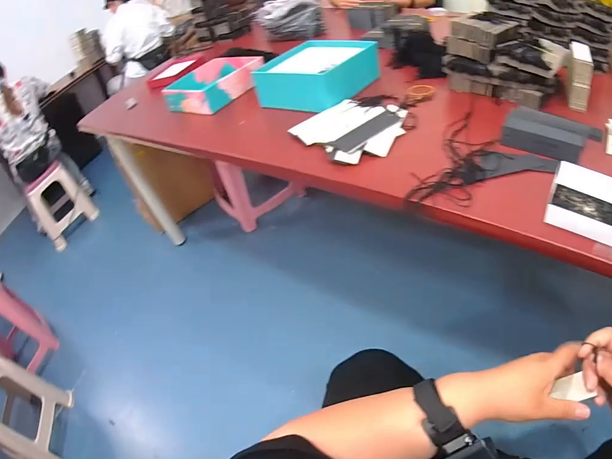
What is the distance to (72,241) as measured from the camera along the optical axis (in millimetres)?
1779

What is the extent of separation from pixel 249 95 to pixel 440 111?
0.44 m

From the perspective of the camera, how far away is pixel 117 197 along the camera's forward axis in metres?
2.03

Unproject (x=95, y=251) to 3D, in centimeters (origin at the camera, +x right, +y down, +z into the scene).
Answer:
(-111.3, 8.7, 172.2)

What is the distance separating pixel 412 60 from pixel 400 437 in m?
0.79

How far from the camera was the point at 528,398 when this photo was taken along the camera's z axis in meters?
0.28

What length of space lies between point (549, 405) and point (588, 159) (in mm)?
375

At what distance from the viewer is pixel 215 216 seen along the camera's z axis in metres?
1.78

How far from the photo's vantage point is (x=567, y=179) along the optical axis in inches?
15.85

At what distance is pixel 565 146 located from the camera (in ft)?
1.49

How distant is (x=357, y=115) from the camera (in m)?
0.61

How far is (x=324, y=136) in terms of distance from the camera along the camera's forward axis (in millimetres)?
578

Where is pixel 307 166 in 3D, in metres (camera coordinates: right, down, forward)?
(0.001, -0.098, 0.570)

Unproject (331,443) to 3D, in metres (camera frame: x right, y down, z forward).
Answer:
(0.017, 0.214, 0.330)

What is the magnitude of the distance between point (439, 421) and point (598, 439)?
89.3 centimetres

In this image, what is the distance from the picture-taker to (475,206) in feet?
1.39

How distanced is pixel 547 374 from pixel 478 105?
19.42 inches
